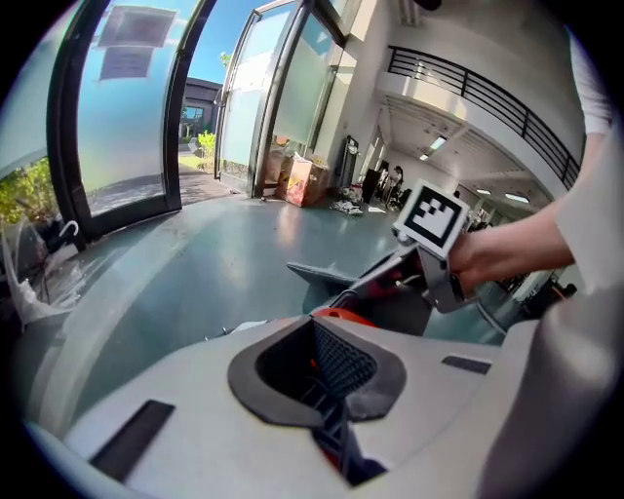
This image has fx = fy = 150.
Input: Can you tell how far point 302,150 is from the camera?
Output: 1.925 metres
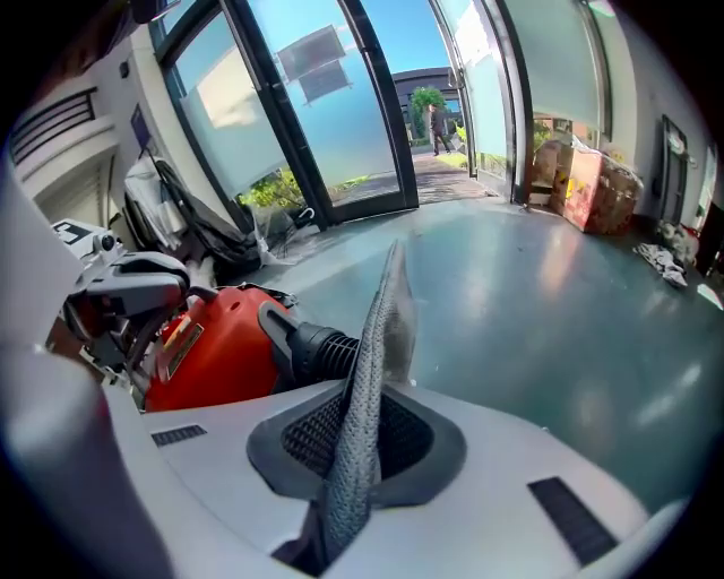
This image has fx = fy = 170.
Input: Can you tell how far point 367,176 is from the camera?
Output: 1.105 metres
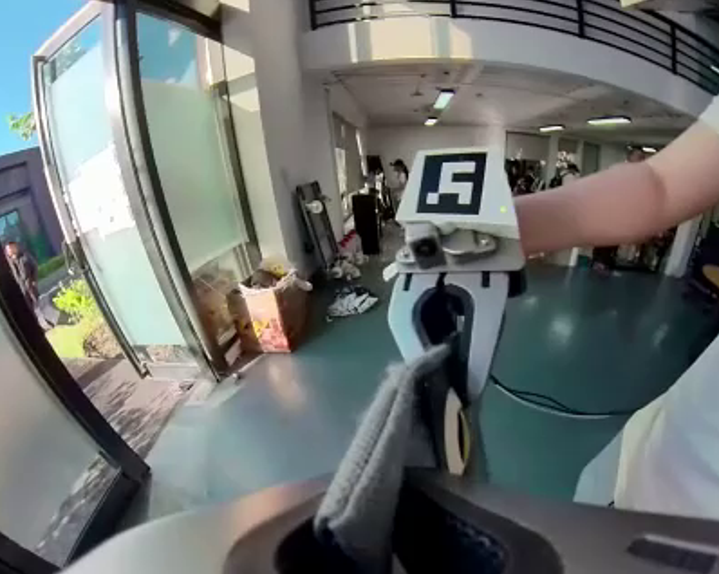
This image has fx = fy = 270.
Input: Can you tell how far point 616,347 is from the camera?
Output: 1.656 metres
